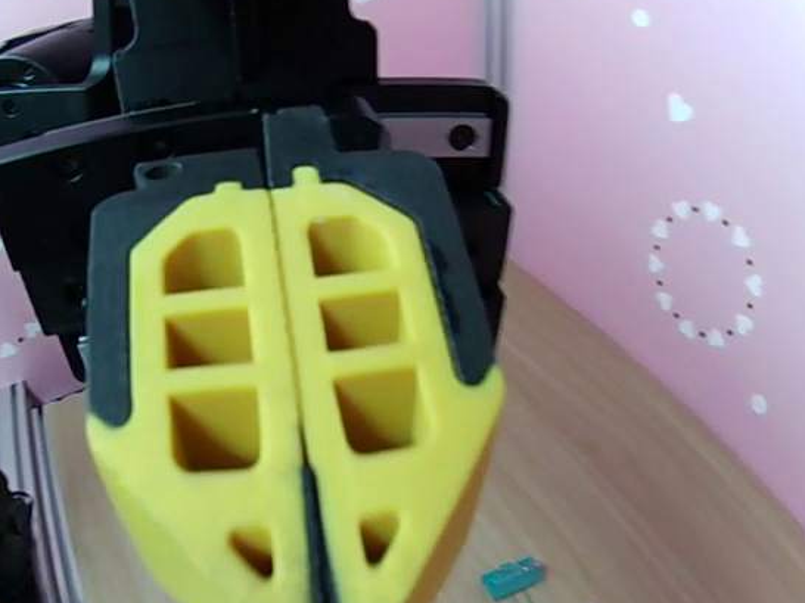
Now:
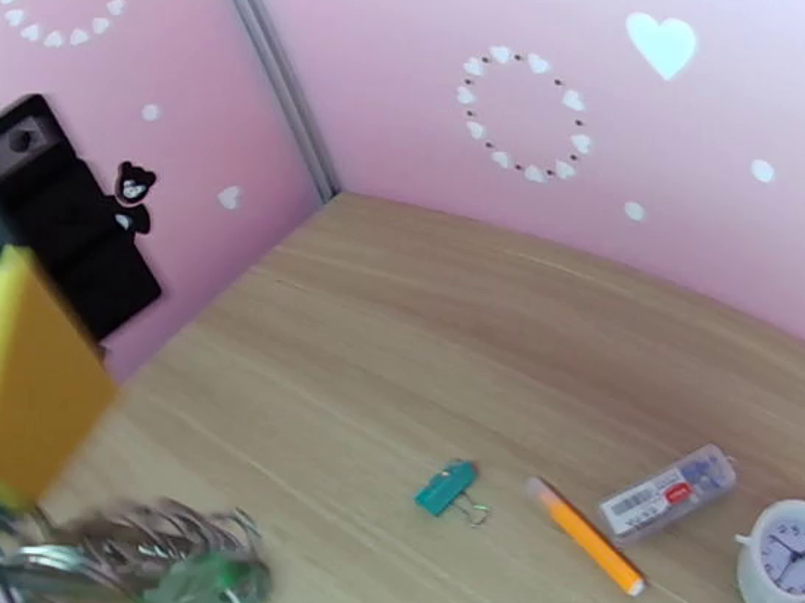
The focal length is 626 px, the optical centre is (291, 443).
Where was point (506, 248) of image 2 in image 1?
[634, 382]
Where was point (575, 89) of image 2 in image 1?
[761, 275]
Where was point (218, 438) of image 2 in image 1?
hidden
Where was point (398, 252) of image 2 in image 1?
[537, 340]
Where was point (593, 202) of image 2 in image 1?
[727, 379]
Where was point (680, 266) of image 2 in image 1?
[775, 470]
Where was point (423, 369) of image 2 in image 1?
[527, 460]
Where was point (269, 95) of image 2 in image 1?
hidden
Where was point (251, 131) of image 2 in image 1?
hidden
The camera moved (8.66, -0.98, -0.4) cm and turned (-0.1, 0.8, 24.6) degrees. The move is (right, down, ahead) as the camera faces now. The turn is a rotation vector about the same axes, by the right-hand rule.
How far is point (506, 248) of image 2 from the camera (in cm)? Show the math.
Same point in image 1: (634, 382)
Lens distortion: too large to triangulate
Depth ~ 69.0 cm
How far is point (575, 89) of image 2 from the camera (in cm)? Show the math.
Same point in image 1: (761, 275)
Lens distortion: too large to triangulate
Depth ~ 50.1 cm
